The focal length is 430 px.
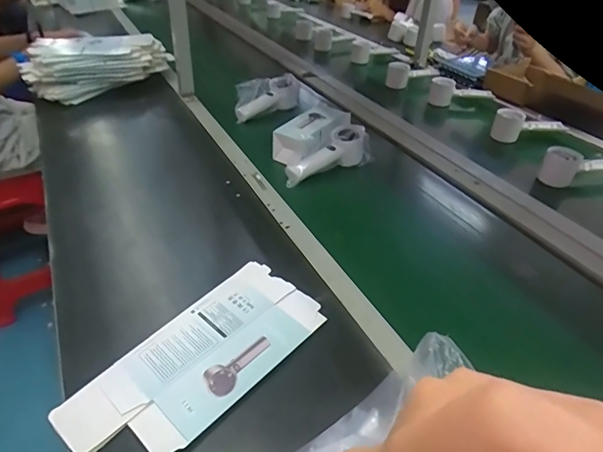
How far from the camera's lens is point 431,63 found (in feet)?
4.001

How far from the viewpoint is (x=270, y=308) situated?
49.2cm

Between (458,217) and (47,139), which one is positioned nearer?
(458,217)

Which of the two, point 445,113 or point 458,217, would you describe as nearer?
point 458,217

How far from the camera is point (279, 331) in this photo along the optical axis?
46.6 centimetres

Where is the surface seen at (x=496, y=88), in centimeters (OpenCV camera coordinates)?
(49.8, -35.1, 108.8)

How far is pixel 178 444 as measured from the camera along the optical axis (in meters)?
0.372

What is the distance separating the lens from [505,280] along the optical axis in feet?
2.119

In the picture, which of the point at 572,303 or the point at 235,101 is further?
the point at 235,101

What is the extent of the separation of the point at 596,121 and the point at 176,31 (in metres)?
0.976

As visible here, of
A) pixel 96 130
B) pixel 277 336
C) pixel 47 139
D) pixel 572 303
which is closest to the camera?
pixel 277 336

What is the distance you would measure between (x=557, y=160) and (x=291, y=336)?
587 mm

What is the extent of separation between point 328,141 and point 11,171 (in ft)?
2.733

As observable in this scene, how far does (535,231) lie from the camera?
642 millimetres

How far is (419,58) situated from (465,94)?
0.270 meters

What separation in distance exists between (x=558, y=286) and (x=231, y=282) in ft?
1.533

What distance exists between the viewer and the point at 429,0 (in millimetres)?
1114

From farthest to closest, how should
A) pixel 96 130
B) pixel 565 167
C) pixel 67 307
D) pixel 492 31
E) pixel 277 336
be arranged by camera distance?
pixel 492 31 → pixel 96 130 → pixel 565 167 → pixel 67 307 → pixel 277 336

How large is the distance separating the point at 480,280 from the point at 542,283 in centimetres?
8.4

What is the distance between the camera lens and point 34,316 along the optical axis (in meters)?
1.278

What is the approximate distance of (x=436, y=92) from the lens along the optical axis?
1007 millimetres

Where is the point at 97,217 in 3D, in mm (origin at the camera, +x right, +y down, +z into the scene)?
(-298, -13, 620)

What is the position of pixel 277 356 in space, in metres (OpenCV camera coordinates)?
(-0.025, 0.136, 0.446)
